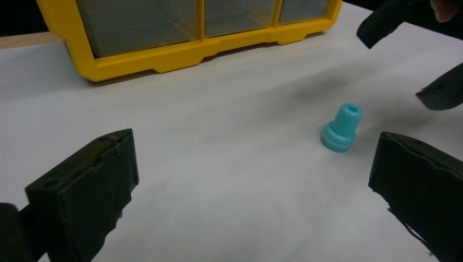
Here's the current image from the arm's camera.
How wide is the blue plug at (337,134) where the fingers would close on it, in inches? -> 0.8
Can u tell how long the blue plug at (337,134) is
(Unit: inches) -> 1.6
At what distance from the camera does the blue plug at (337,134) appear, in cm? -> 19.6
